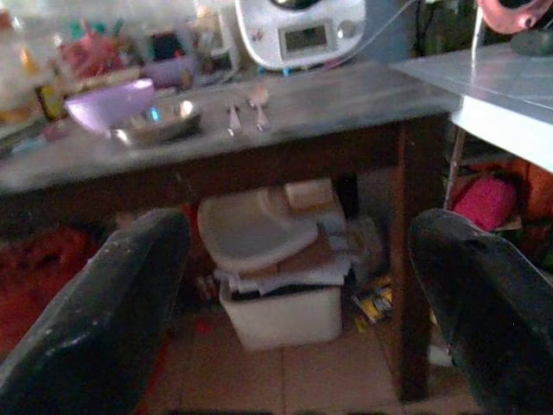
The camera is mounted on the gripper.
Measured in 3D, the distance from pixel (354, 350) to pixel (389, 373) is 10 centimetres.
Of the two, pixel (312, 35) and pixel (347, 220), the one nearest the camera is pixel (312, 35).
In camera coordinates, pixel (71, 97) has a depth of 81 centimetres.
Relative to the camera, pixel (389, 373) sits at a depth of 86 centimetres.
